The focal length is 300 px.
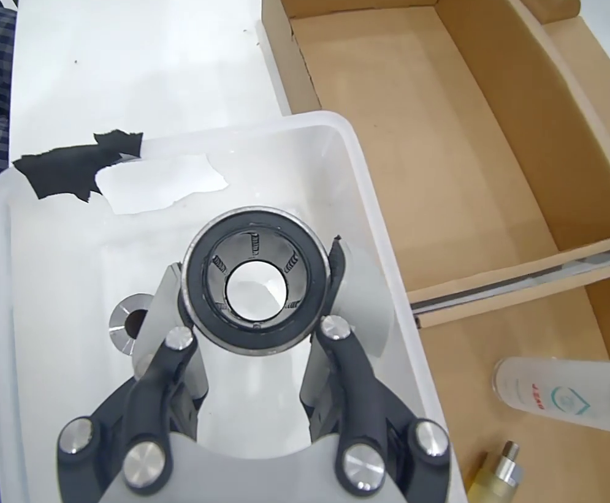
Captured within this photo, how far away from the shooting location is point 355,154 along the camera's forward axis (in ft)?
0.53

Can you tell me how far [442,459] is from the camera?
66mm

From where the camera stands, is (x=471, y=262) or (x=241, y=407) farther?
(x=471, y=262)

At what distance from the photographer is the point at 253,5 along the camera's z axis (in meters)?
0.31

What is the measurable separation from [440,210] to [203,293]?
0.769ft

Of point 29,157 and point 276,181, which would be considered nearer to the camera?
point 29,157

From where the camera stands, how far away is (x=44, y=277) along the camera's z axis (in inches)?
6.12

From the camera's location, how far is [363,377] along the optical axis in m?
0.08

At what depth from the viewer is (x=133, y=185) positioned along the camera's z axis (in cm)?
16.5

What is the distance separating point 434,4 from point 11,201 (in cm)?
45.1

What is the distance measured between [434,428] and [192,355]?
6.6cm

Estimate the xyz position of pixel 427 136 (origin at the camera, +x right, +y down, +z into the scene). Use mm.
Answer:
(113, -108, 292)

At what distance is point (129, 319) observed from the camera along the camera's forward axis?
16.2 centimetres

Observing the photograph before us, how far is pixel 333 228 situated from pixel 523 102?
230 millimetres

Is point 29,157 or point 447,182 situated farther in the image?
point 447,182

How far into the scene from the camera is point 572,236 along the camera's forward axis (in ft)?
0.86

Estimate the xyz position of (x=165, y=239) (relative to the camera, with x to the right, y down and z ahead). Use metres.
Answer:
(-0.114, -0.010, 0.223)

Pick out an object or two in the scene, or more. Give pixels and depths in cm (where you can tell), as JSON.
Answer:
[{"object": "small metal sleeve", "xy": [130, 323], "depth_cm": 16.3}, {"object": "bottle", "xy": [572, 397], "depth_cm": 17.5}, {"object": "clear plastic bin", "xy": [374, 208]}, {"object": "paper scrap", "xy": [160, 181], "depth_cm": 16.9}, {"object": "black cylindrical bushing", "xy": [256, 288], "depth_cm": 22.7}]
